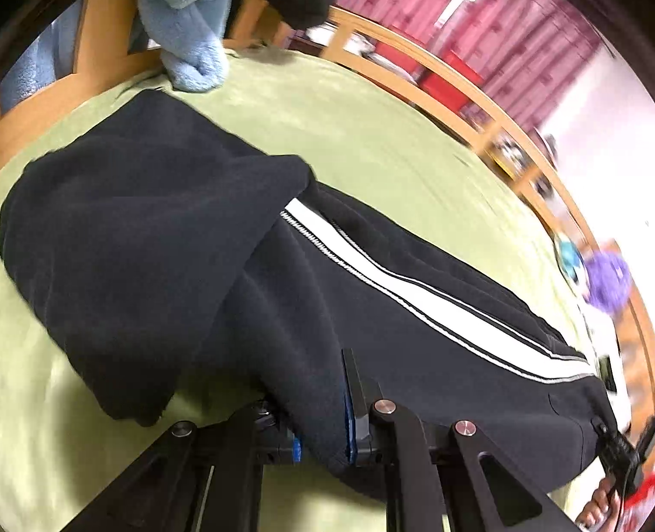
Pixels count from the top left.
- green bed cover position in the image: (x=390, y=132)
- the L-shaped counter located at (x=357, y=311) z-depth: Not in this picture
